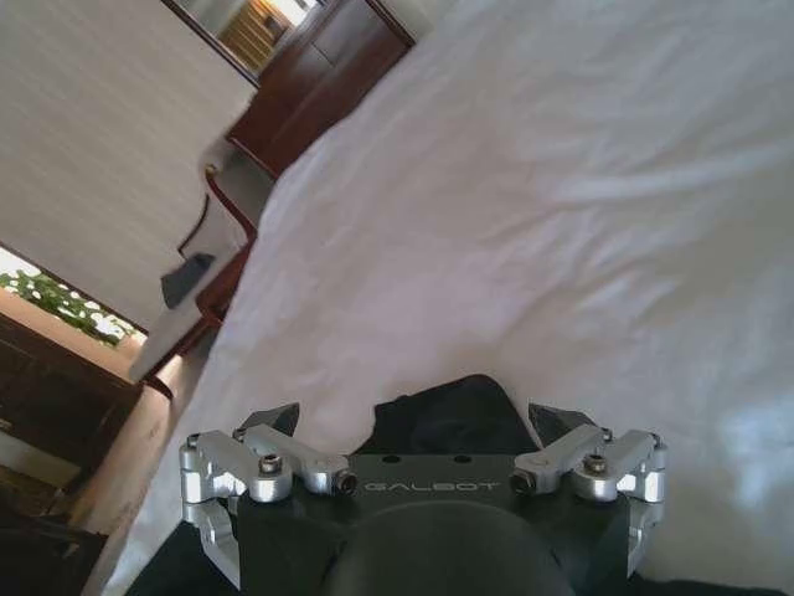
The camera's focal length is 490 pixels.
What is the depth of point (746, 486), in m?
0.183
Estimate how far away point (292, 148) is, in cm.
282.8
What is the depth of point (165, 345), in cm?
335.5
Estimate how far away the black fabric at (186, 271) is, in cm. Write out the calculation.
Real size ≈ 42.4 cm
Edge pixels: (164, 297), (203, 253)
Apparent size = √((203 − 164)² + (297 − 253)²) = 59 px
Distance from the camera = focal length × real size ÷ apparent size = 490 × 42.4 ÷ 59 = 352.1 cm
